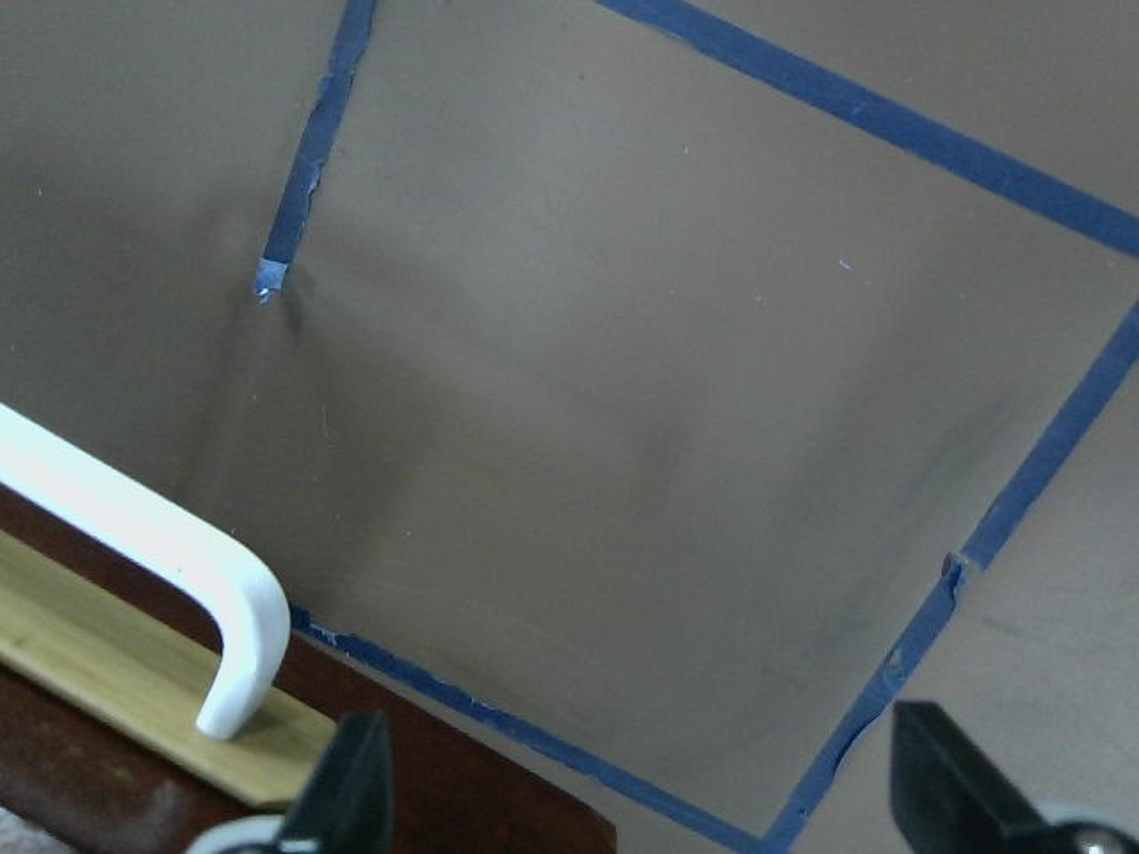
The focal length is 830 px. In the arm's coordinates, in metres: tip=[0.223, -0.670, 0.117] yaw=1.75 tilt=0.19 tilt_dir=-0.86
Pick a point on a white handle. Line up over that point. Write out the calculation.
White handle: at (57, 475)
Going straight down, the gripper lands at: (666, 529)
Offset right in the picture ≈ -0.101 m
Offset up in the picture ≈ 0.053 m
Picture right, in the arm's axes = (cos(yaw), sin(yaw)) = (cos(1.75), sin(1.75)) = (-0.178, 0.984)
Picture up, in the arm's axes = (-sin(yaw), cos(yaw)) = (-0.984, -0.178)
Move = offset right · picture right + offset up · picture up = -0.101 · (-0.178, 0.984) + 0.053 · (-0.984, -0.178) = (-0.034, -0.109) m
Target = tip + move = (0.223, -0.670) + (-0.034, -0.109) = (0.189, -0.779) m
Length of the move = √((-0.034)² + (-0.109)²) = 0.114 m
Lined up before moving (within 0.02 m)? 0.114 ≥ 0.02, so no
